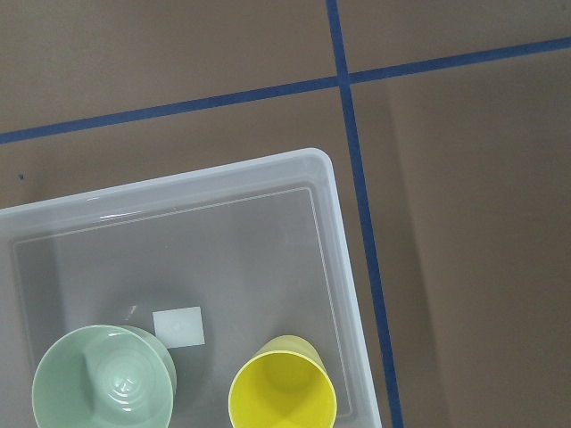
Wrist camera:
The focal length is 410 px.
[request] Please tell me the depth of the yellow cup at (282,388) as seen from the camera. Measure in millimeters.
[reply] Close to 370 mm.
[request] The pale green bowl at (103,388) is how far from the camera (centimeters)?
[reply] About 38.7 cm.
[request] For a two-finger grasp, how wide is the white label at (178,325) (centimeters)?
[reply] Around 4.7 cm across.
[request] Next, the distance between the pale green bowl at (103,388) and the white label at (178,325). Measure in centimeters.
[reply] Around 9.2 cm.
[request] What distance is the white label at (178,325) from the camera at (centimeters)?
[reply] It's 38.8 cm away.
